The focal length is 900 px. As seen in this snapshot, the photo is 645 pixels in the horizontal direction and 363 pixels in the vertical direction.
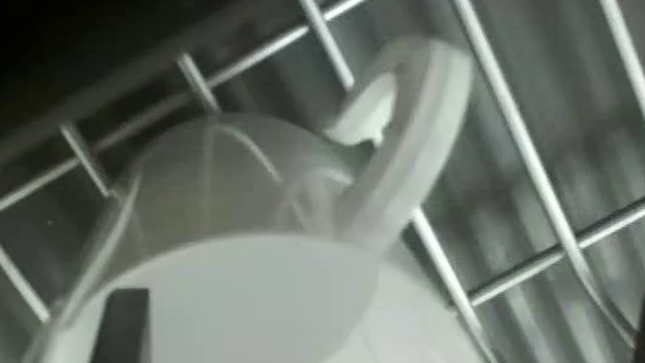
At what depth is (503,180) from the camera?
242 mm

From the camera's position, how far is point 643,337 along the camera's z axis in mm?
165

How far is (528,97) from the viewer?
0.234 meters

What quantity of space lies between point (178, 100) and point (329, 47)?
0.037m

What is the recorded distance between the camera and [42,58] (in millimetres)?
123

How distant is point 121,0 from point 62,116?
3.6cm

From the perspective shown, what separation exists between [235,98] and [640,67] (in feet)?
0.332

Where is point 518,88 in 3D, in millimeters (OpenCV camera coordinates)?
(49, -23, 233)

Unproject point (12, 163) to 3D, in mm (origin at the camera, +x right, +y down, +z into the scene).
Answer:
(-74, -4, 207)

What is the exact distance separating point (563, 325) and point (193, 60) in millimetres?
133

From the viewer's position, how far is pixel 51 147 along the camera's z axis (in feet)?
0.680

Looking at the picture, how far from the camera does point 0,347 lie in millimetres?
226

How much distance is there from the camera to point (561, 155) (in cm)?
24.3

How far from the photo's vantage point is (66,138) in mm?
207

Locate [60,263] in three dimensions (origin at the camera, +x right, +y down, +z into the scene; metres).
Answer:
(-0.066, 0.021, 0.220)

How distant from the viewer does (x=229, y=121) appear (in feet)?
0.667
